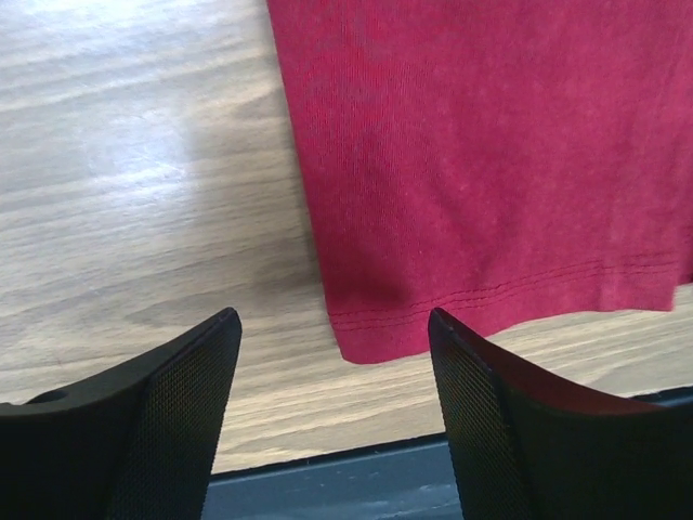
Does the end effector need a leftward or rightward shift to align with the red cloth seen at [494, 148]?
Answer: right
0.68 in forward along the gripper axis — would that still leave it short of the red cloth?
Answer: yep
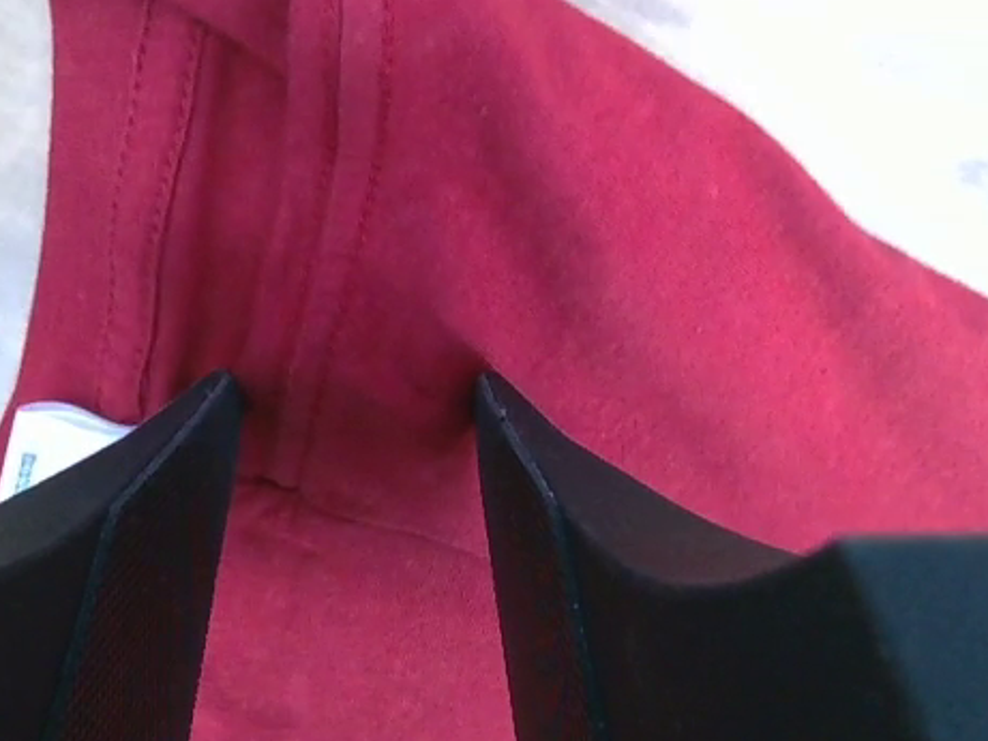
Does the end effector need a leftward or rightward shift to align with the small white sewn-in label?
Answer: left
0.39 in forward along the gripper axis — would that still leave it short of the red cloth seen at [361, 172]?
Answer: yep
